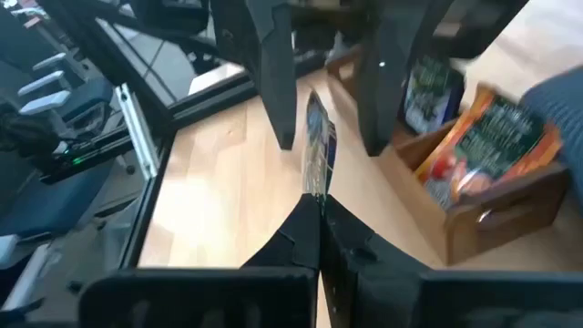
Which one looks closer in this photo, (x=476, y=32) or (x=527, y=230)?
(x=476, y=32)

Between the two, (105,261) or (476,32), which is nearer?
(476,32)

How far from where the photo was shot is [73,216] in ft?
3.939

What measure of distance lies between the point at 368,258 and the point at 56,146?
2.235ft

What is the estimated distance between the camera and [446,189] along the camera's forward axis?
22.5cm

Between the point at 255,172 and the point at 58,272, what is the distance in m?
1.839

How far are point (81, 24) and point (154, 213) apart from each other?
0.269 m

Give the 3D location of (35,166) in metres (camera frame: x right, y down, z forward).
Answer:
(-0.483, 0.005, 0.553)

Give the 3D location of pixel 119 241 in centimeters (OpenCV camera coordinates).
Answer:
(-89.5, 40.8, 153.1)

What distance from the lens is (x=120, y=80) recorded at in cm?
45.4

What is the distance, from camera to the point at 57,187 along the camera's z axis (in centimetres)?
129.5

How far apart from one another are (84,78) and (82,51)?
2.729m

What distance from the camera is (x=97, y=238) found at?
1648mm

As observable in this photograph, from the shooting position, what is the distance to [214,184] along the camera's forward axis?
38.6 cm

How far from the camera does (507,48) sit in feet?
1.122

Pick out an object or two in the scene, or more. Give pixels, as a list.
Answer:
- sachet (315, 149)

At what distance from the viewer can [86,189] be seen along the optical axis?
4.199 ft

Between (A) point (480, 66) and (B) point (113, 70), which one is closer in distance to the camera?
(A) point (480, 66)
